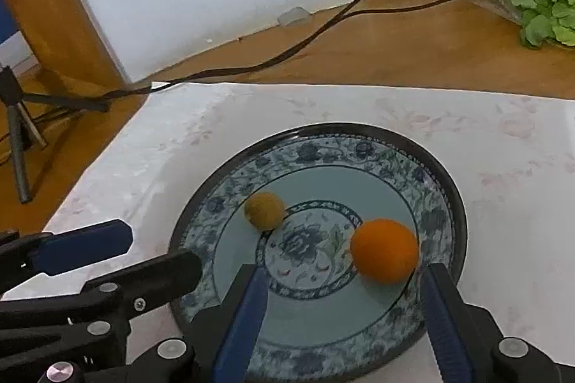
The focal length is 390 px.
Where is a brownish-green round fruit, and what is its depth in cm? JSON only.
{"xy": [263, 209], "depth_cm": 22.7}
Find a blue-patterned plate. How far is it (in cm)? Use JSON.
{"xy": [446, 203], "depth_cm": 21.2}
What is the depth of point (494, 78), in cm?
31.1
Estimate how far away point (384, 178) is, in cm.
24.5
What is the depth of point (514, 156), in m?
0.243
